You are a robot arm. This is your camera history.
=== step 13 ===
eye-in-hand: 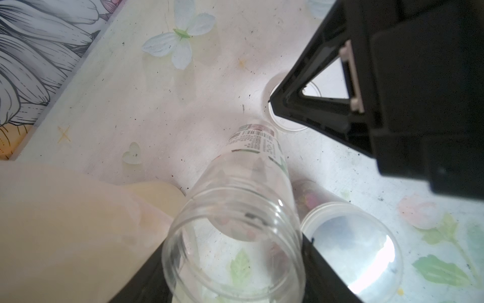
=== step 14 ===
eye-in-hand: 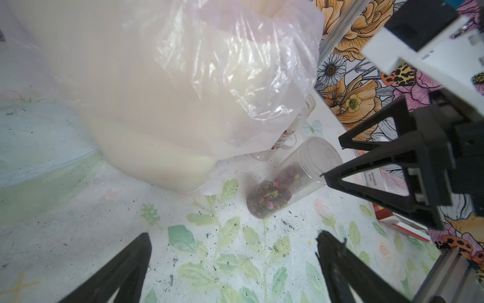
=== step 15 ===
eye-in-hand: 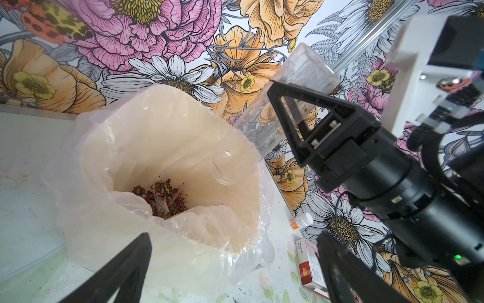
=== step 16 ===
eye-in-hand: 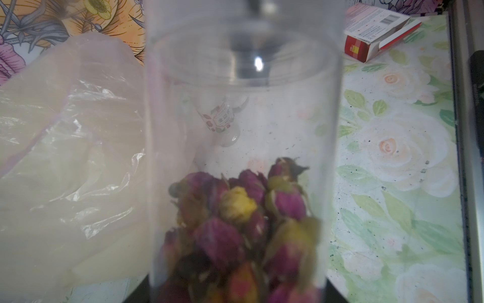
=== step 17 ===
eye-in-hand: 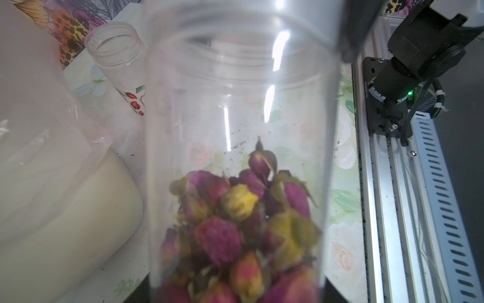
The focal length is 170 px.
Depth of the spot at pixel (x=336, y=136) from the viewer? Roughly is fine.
0.33m

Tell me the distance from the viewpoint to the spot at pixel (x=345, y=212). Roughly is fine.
0.27m

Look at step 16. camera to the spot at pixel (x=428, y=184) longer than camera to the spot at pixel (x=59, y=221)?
Yes

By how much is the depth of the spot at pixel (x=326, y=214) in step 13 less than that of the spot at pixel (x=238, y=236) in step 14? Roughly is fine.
0.18m

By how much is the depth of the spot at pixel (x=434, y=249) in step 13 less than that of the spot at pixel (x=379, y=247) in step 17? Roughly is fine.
0.05m

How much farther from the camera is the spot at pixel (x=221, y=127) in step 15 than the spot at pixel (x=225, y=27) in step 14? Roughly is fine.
0.22m

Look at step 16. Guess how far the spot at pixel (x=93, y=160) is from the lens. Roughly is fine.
0.12m

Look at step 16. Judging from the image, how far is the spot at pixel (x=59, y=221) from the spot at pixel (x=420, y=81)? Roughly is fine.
0.54m

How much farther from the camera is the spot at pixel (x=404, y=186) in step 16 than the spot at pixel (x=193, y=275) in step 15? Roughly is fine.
0.08m

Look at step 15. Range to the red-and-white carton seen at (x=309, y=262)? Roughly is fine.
0.57m

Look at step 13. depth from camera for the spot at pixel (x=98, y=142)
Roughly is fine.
0.28m

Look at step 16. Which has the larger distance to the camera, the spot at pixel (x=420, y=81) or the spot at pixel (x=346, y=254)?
The spot at pixel (x=420, y=81)

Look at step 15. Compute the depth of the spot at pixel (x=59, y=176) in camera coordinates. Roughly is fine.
0.15m

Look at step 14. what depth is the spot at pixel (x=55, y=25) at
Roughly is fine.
0.09m

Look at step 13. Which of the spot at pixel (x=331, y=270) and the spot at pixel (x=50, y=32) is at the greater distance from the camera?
The spot at pixel (x=50, y=32)

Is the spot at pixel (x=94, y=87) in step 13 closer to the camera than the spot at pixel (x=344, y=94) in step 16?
Yes

